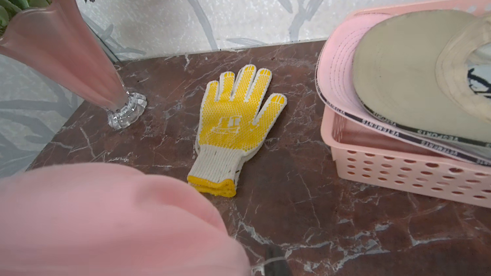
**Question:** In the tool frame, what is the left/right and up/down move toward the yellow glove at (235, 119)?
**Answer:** left by 26 mm and down by 60 mm

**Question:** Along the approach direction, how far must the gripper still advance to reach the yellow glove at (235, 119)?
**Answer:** 260 mm

